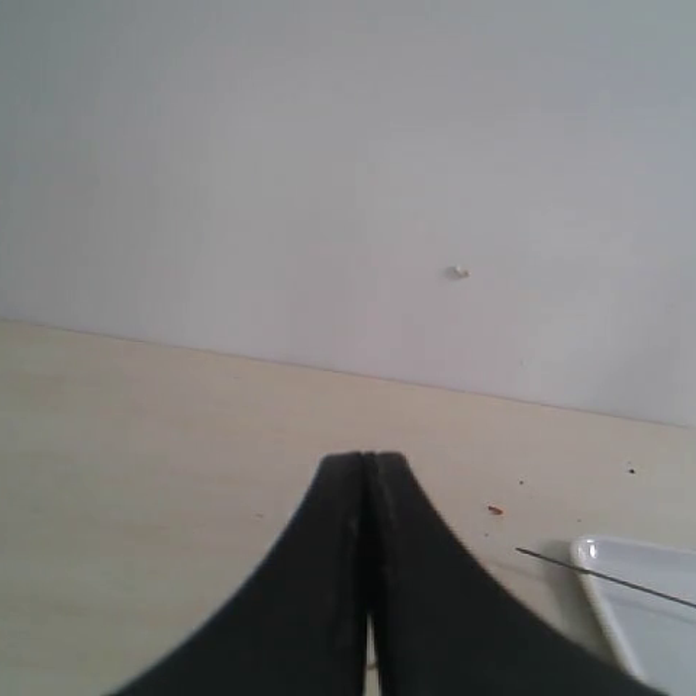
Gripper should close in on the metal skewer at (x=618, y=580). Down or up in the image? Answer in JSON.
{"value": "down"}

Hey, is the white tray at (x=679, y=648) more than 50 cm away from the gripper's fingertips if you measure in a straight line? Answer in JSON.
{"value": false}

is the robot's hand on the left or right of the metal skewer at (x=618, y=580) in this shot? Answer in JSON.
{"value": "left"}

would the gripper's fingertips end up short of the metal skewer at (x=618, y=580) after going 60 cm forward? Answer in JSON.
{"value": false}

